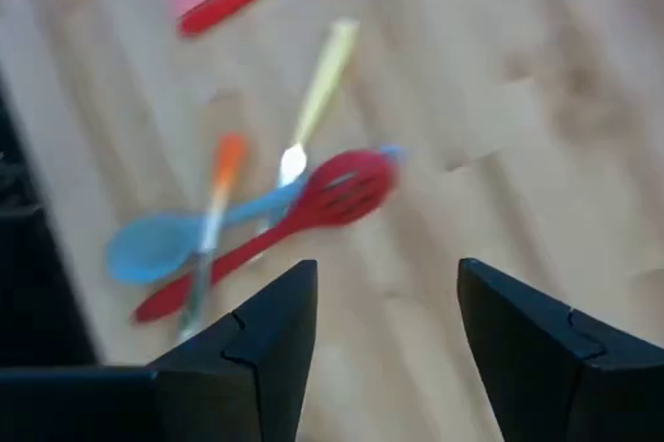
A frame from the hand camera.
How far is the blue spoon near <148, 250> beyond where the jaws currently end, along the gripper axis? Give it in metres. About 0.236 metres.
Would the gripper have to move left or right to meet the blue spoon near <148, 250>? Left, judging by the image.
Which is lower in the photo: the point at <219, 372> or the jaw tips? The point at <219, 372> is lower in the photo.
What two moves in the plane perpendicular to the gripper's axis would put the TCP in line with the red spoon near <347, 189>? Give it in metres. The alignment correction needed for the red spoon near <347, 189> in the tool frame is 0.019 metres to the left and 0.043 metres down.
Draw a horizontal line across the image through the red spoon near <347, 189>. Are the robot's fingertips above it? No.
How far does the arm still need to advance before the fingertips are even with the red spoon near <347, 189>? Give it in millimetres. Roughly 214 millimetres.
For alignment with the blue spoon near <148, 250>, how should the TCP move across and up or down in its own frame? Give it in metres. Move the gripper 0.197 metres to the left and 0.106 metres down.
